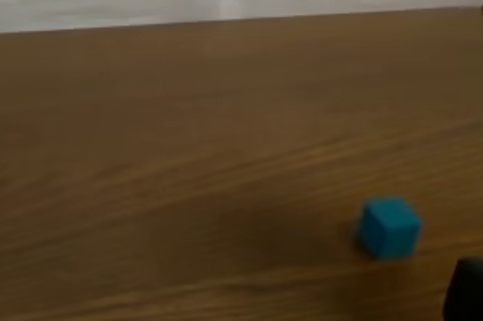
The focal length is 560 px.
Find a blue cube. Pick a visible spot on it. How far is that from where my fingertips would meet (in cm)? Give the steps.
Where the fingertips would meet: at (172, 291), depth ≈ 9.6 cm
Blue cube: at (387, 225), depth ≈ 34.4 cm
Forward = object depth − fingertip depth = 34.4 − 9.6 = 24.8 cm
Right of the fingertips ≈ 13.4 cm
Down from the fingertips ≈ 5.1 cm
Total distance = √(forward² + right² + down²) = √(24.8² + 13.4² + 5.1²) = 28.6 cm
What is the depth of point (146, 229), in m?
0.364
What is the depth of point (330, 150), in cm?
45.6
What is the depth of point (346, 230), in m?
0.373
